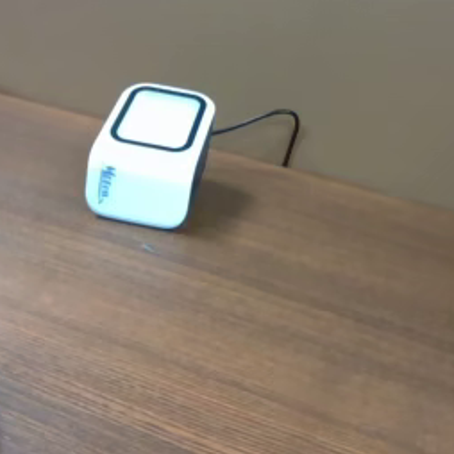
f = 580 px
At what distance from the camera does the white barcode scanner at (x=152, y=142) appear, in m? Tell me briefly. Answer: The white barcode scanner at (x=152, y=142) has a depth from the camera of 0.496 m.
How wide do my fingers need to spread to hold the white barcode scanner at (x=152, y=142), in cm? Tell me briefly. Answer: To fit around the white barcode scanner at (x=152, y=142), the fingers should spread 9.2 cm.
